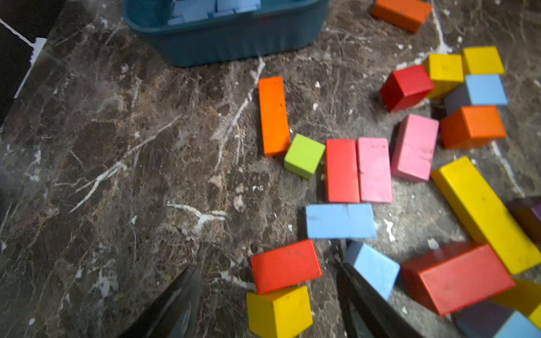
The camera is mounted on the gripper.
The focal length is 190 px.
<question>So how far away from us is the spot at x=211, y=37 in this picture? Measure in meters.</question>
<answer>0.212 m</answer>
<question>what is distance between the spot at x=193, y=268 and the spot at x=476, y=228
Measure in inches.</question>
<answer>9.0 in</answer>
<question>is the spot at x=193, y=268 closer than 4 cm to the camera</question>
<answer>no</answer>
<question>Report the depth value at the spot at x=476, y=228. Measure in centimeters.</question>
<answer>16.3 cm</answer>
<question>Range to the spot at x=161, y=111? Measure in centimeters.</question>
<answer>25.0 cm</answer>
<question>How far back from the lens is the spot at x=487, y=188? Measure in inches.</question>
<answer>6.6 in</answer>
